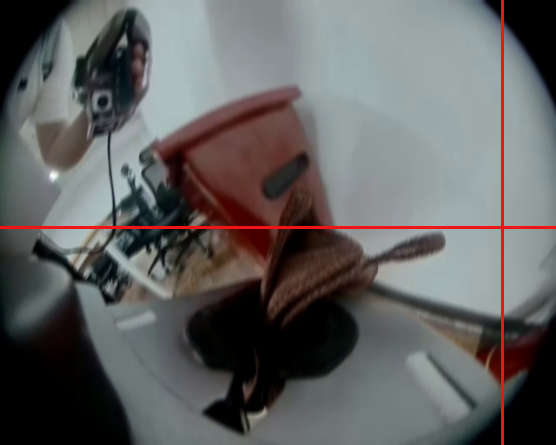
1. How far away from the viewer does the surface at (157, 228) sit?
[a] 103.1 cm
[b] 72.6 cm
[b] 72.6 cm
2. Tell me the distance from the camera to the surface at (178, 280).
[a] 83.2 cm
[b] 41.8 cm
[a] 83.2 cm
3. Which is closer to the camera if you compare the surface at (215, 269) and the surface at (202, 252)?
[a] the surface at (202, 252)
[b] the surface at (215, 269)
[b] the surface at (215, 269)
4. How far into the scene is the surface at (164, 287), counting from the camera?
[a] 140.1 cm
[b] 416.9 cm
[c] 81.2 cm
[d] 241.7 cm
[c] 81.2 cm
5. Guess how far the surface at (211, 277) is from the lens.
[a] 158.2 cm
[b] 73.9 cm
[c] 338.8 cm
[b] 73.9 cm
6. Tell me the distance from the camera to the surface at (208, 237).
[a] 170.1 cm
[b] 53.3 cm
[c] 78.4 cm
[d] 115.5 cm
[d] 115.5 cm
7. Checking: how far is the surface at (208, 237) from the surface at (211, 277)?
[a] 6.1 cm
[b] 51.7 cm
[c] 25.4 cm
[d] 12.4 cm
[b] 51.7 cm
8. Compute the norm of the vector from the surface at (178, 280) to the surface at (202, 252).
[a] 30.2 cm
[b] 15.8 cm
[a] 30.2 cm
